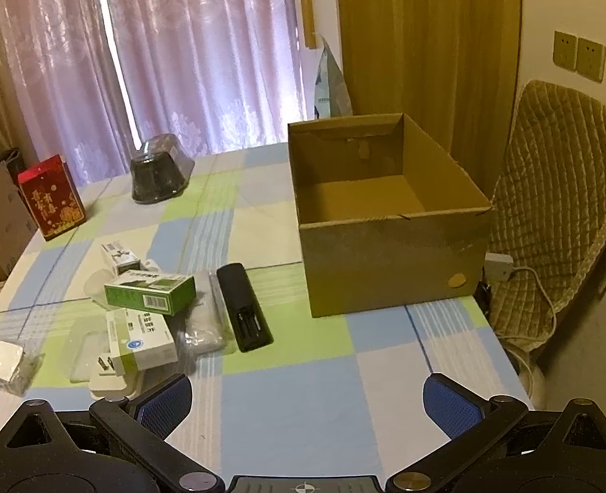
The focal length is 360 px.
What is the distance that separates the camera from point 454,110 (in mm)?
872

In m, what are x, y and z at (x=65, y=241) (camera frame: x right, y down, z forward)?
(-0.491, -0.023, 0.642)

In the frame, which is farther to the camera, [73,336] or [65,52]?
[65,52]

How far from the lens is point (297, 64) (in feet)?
4.863

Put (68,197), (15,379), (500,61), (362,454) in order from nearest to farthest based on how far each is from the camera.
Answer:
1. (362,454)
2. (15,379)
3. (68,197)
4. (500,61)

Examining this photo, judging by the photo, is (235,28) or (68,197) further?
(235,28)

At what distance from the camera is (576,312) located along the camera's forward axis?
723mm

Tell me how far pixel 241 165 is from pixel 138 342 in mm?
527

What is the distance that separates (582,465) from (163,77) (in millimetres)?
1774

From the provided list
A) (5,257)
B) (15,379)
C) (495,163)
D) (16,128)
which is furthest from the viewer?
(16,128)

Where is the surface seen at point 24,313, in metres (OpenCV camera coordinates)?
(-0.479, 0.098, 0.487)

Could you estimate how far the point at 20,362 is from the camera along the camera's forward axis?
1.200 ft

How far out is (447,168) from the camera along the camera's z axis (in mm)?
461

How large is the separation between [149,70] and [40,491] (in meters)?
1.752

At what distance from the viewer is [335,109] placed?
65.9 centimetres

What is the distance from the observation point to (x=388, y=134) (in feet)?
2.062

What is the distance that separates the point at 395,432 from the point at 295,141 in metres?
0.496

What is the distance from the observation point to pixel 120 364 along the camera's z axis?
326 millimetres

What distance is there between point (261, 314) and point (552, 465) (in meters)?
0.397

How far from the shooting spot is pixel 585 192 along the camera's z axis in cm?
58.7

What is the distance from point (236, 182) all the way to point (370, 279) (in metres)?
0.434

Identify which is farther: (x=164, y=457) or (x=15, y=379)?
(x=15, y=379)

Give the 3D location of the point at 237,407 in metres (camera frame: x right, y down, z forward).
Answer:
(-0.067, 0.161, 0.340)
